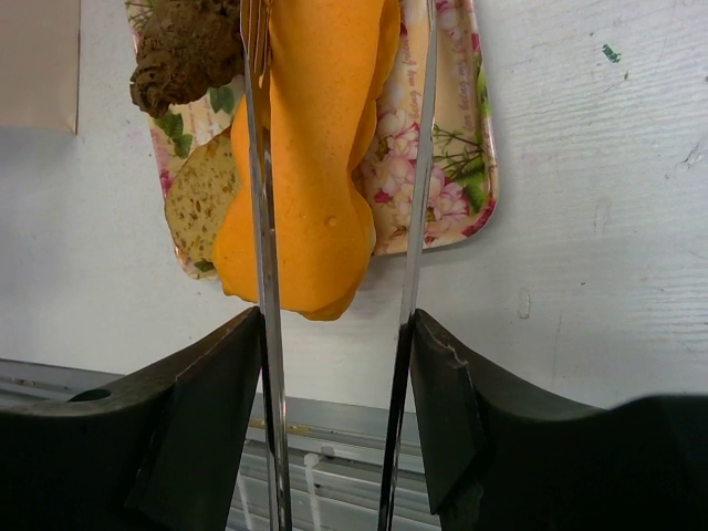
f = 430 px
what's the real distance the brown bun located at column 183, row 55 to the spot at pixel column 289, row 376
(in centimeters)
Around 18.6 centimetres.
How far does the camera sit from the brown bun located at column 183, row 55? (in centimeters)
Around 19.0 centimetres.
Camera-to-toast slice located at column 199, row 199 range? (in centimeters)
Around 25.6 centimetres.
Depth order question: does the spot at pixel column 289, row 376 come after the spot at pixel column 653, row 71 going away from the camera? Write 1 for yes and 0 for no.
1
